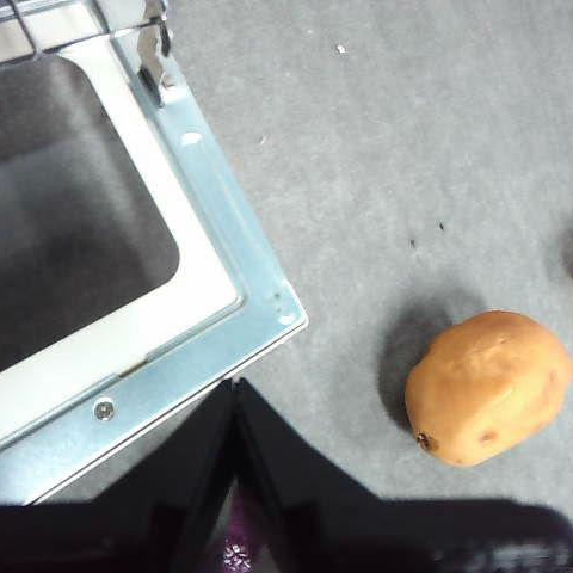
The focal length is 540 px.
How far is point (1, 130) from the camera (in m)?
0.221
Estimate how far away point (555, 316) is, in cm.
35.5
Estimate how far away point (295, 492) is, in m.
0.080
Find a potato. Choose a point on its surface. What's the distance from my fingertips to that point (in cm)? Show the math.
Where the fingertips would meet: pixel (238, 417), depth ~ 12.3 cm
Potato: pixel (488, 384), depth ~ 25.2 cm
Forward = object depth - fingertip depth = 25.2 - 12.3 = 12.9 cm
Right of the fingertips ~ 11.7 cm
Down from the fingertips ~ 1.6 cm
Distance = sqrt(forward**2 + right**2 + down**2) = sqrt(12.9**2 + 11.7**2 + 1.6**2) = 17.5 cm
